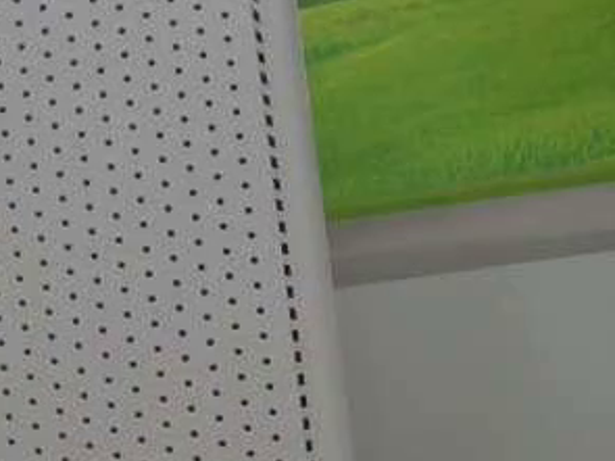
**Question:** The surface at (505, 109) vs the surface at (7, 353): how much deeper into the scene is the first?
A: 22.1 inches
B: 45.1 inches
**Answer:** A

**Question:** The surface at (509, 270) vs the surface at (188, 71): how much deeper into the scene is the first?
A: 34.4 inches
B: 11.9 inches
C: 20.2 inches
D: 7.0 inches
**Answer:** C

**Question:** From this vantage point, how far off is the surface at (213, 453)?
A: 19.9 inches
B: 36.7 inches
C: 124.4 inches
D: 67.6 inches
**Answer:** A

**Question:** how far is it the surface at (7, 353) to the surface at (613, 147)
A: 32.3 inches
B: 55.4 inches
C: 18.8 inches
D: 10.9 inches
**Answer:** A

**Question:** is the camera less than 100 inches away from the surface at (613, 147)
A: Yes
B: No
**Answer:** A

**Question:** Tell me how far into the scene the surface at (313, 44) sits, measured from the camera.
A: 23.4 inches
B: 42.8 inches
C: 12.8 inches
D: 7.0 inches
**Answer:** B

